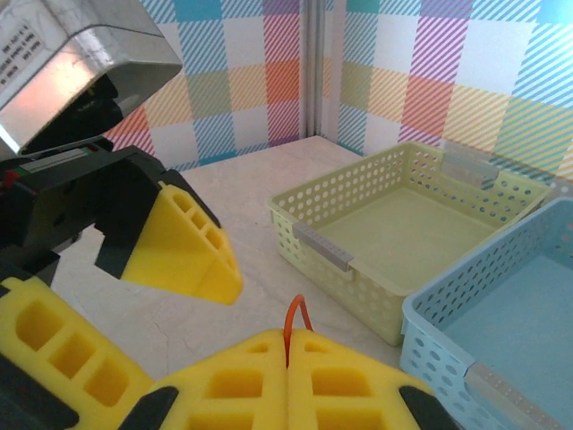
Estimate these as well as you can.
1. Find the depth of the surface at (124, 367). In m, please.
Around 0.097 m.
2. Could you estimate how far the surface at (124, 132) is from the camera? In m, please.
Around 0.645 m.
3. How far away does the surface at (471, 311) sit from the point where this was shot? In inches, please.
Around 14.5 in.
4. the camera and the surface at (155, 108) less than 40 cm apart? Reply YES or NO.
NO.
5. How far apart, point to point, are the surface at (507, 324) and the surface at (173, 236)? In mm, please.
Around 352 mm.
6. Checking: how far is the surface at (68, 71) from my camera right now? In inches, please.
Around 3.4 in.
